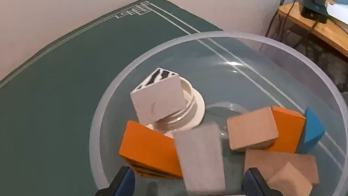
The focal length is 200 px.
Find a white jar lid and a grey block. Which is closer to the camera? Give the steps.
White jar lid: at (190, 111), depth: about 17.3 cm
Grey block: at (202, 160), depth: about 13.8 cm
Depths: 13.8 < 17.3
Closer to the camera: grey block
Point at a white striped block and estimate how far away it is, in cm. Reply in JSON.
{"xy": [157, 98], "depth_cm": 14.9}
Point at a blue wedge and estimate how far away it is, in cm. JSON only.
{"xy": [312, 132], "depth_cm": 13.1}
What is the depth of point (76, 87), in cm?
24.8
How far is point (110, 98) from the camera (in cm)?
17.5
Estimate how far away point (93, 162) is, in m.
0.137
